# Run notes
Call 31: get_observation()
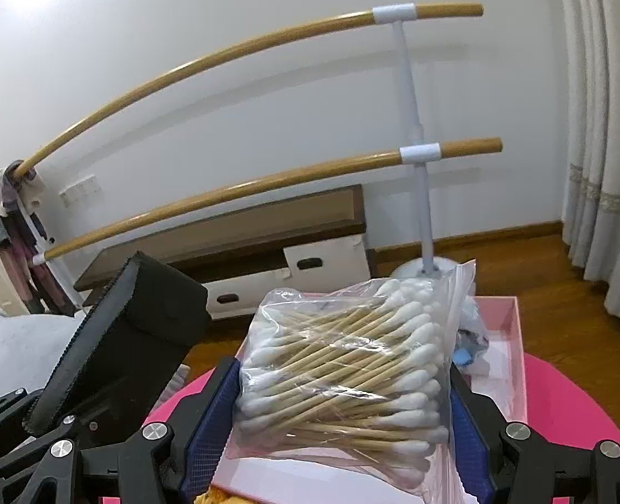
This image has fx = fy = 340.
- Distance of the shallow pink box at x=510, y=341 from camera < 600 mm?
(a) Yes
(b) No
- a
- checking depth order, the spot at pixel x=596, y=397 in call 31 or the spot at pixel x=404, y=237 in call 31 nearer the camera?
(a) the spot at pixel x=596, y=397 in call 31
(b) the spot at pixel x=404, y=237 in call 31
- a
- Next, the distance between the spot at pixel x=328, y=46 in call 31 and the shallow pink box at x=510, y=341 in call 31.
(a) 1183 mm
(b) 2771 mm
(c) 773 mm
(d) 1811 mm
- a
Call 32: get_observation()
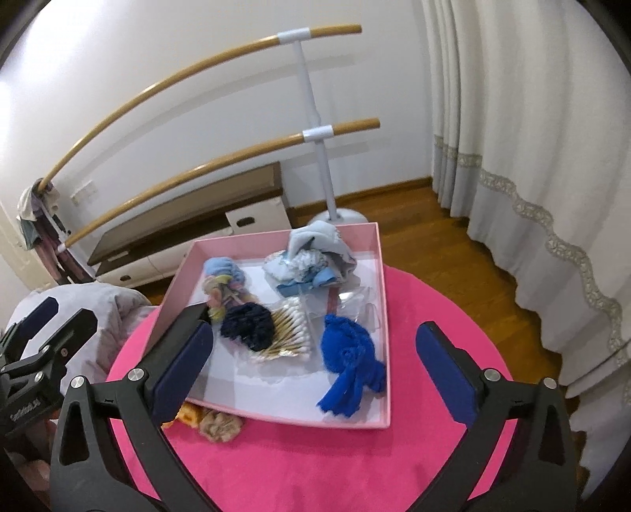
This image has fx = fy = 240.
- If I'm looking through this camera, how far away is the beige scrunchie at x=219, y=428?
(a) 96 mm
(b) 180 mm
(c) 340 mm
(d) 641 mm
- b
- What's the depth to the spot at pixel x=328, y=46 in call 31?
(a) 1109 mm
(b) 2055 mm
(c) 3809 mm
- a
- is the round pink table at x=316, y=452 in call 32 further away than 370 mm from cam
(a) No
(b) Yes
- a
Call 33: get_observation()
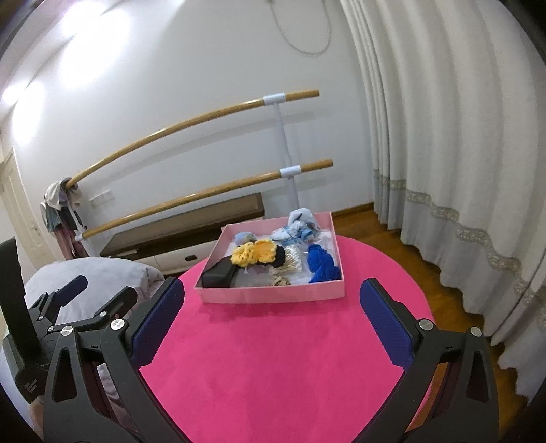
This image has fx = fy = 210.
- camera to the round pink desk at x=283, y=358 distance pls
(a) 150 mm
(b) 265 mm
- b
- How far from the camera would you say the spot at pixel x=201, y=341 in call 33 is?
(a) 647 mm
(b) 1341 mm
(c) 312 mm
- c
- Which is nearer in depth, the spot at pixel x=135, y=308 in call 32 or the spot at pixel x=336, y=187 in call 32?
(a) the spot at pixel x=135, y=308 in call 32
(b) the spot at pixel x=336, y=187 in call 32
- a
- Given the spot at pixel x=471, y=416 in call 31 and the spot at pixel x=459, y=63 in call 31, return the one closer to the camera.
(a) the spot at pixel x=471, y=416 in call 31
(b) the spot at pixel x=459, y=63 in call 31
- a
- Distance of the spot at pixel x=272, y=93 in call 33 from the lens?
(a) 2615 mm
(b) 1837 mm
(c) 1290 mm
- c
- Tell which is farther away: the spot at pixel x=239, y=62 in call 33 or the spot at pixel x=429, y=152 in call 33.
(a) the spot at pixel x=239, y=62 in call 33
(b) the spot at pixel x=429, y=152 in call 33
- a
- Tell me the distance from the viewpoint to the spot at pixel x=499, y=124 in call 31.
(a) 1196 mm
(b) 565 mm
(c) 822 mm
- a
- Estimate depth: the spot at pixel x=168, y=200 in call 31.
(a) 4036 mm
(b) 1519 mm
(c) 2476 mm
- b
